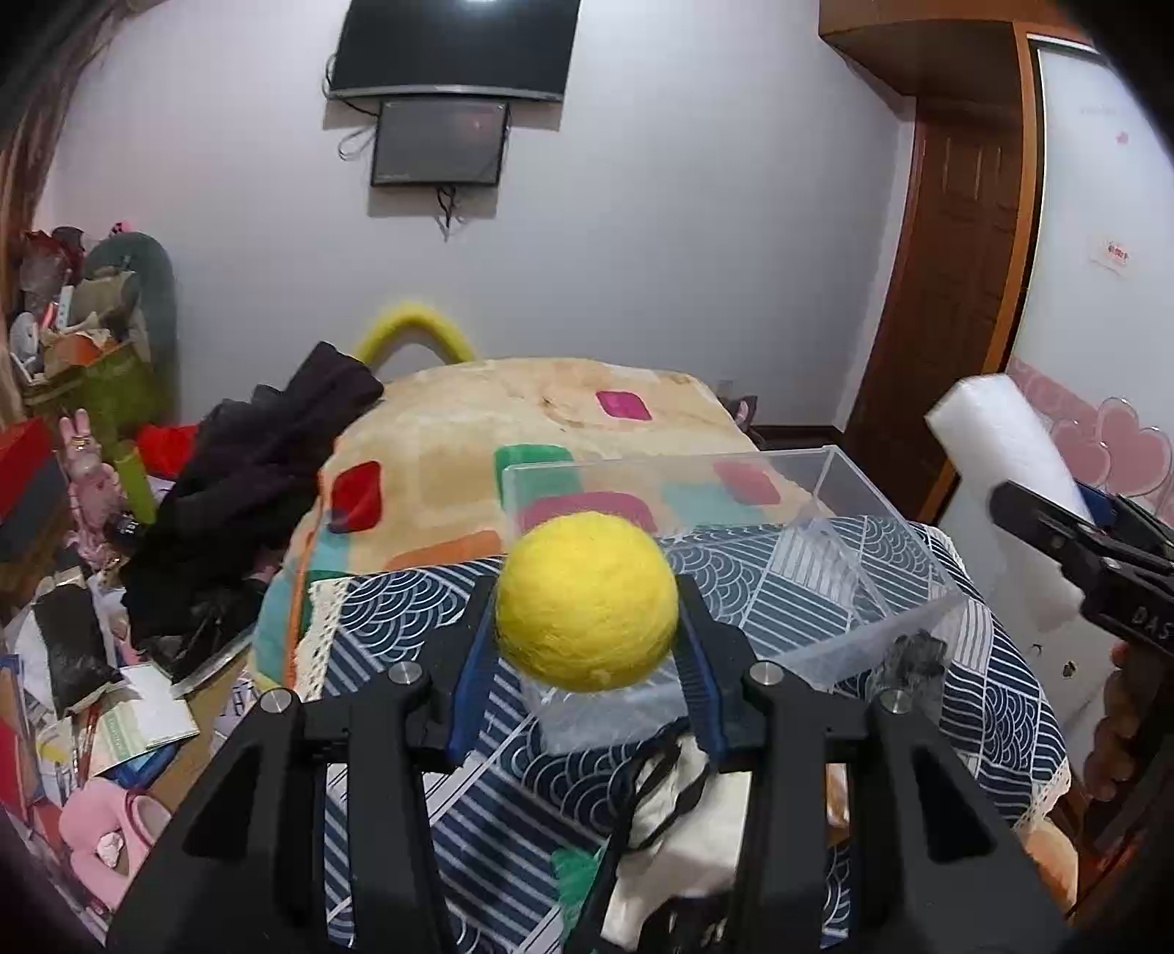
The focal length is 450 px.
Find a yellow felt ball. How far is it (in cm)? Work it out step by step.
Position in the image: (585, 588)
Endpoints: (497, 602), (676, 602)
Apparent size = 676 − 497 = 179 px
Actual size ≈ 4.2 cm
Depth = focal length × actual size ÷ apparent size = 450 × 4.2 ÷ 179 = 10.6 cm
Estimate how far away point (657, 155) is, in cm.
126.9
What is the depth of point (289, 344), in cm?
124.0
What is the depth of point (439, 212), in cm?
119.1
